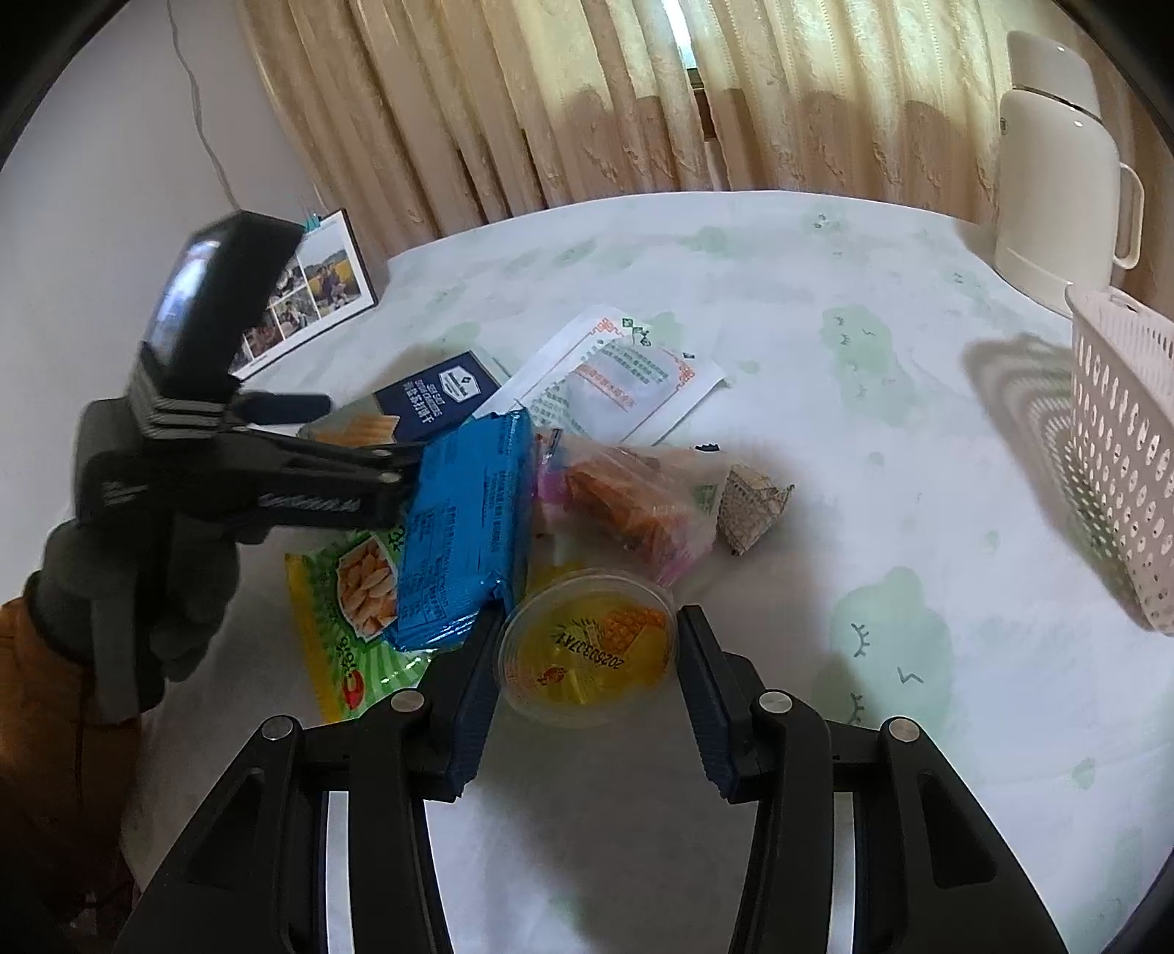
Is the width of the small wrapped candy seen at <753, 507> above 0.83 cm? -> yes
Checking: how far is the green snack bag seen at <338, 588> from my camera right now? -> Close to 15.7 cm.
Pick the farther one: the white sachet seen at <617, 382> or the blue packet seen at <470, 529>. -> The white sachet, by depth.
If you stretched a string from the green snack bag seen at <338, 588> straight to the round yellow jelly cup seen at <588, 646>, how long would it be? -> I'd say 11.1 cm.
